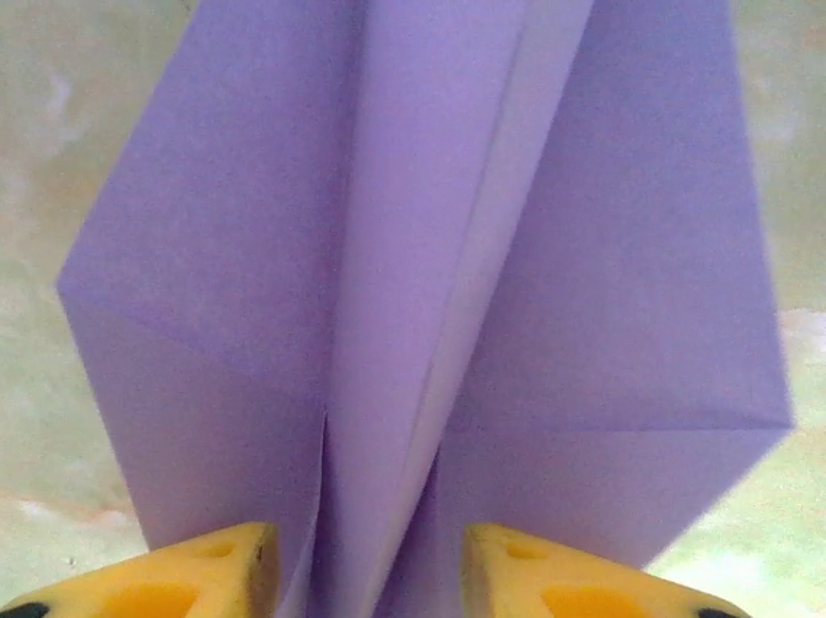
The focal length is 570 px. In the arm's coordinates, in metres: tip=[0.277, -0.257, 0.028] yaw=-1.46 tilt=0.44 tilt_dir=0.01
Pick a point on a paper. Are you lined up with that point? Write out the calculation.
Paper: pixel (367, 190)
Going straight down, the gripper lands at: (368, 516)
Error right in the image ≈ -0.001 m
Error up in the image ≈ 0.053 m
Image right, in the arm's axes = (cos(yaw), sin(yaw)) = (cos(-1.46), sin(-1.46)) = (0.111, -0.994)
Image up, in the arm's axes = (-sin(yaw), cos(yaw)) = (0.994, 0.111)
Move = error right × image right + error up × image up = -0.001 × (0.111, -0.994) + 0.053 × (0.994, 0.111) = (0.053, 0.007) m
Goal = tip + move = (0.277, -0.257) + (0.053, 0.007) = (0.330, -0.250) m
Length of the move = √(0.053² + 0.007²) = 0.053 m
Lined up (within 0.02 m)? 0.053 ≥ 0.02, so no
